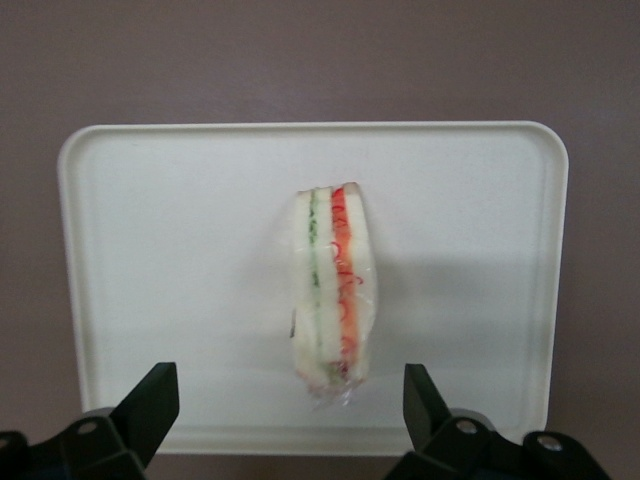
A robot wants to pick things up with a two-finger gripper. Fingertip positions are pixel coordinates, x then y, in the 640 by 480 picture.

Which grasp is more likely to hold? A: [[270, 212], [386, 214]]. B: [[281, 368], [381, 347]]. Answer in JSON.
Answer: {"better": "B", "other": "slips"}

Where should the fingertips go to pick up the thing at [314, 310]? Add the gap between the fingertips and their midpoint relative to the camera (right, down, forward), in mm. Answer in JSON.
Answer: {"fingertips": [[286, 327], [376, 338]], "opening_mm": 56, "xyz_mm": [5, 54, 241]}

